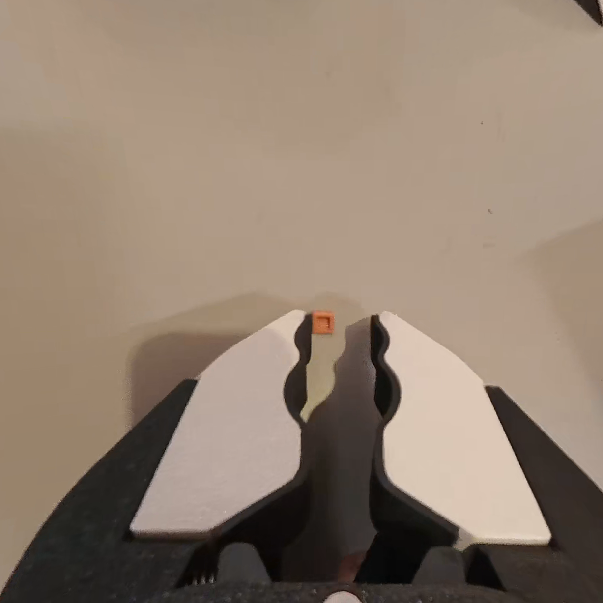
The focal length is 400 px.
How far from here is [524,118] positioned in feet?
0.608

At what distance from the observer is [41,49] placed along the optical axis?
7.19 inches

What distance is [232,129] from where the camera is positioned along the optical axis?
0.176 meters

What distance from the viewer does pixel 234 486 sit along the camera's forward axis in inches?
2.70

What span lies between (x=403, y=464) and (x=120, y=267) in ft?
0.417

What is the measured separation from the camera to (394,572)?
0.404 ft

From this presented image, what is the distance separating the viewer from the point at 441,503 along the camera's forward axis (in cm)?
6.2

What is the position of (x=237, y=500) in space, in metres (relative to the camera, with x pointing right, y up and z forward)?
(-0.011, -0.034, 0.066)

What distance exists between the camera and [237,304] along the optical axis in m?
0.152

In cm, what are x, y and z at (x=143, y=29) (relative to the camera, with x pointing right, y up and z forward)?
(-6.5, 11.3, 18.9)

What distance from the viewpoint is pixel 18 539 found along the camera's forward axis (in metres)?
0.126

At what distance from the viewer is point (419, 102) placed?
0.607ft

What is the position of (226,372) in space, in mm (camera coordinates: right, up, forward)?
(-18, -18, 98)

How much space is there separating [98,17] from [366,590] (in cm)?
22.9
